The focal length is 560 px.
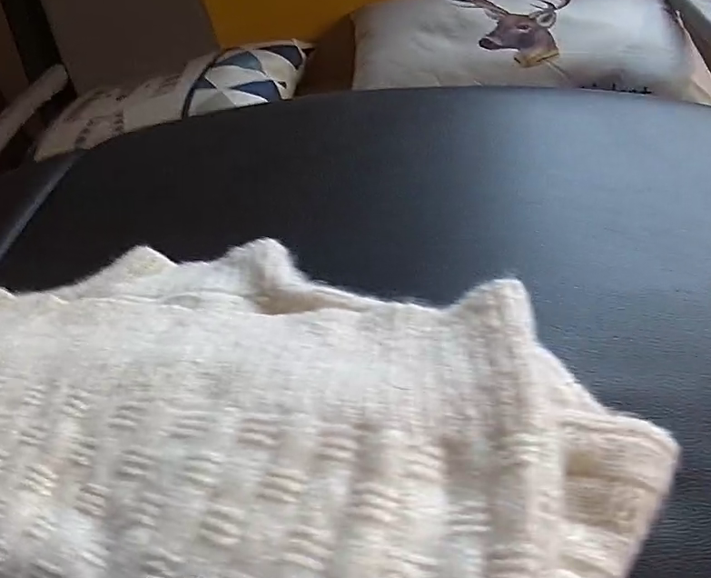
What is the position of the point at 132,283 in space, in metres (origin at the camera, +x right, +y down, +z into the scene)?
(-0.126, -0.008, 0.304)

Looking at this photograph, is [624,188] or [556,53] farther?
[556,53]

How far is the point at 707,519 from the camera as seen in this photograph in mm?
180

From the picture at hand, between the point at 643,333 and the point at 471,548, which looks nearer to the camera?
the point at 471,548

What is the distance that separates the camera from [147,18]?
83.5 cm

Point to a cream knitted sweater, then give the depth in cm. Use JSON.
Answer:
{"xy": [162, 449], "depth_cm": 19.1}

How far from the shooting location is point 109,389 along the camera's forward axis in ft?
0.724

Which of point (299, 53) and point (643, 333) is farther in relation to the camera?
point (299, 53)

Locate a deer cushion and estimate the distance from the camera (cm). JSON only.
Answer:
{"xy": [526, 40], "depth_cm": 62.5}

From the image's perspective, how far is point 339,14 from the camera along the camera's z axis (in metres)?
0.793

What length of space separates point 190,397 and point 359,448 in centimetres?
7.3

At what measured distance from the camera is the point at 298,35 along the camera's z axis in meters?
0.824

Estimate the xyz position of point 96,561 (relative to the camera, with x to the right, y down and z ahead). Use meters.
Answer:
(-0.090, 0.091, 0.161)

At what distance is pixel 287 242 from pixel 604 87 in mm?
454

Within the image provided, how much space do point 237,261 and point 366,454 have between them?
152 millimetres

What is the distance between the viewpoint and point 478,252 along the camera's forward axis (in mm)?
308

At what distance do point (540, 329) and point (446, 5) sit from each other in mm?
618

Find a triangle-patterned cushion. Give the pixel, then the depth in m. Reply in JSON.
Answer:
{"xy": [244, 72], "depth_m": 0.823}

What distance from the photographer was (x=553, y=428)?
0.181 meters

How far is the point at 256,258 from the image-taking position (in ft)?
0.956
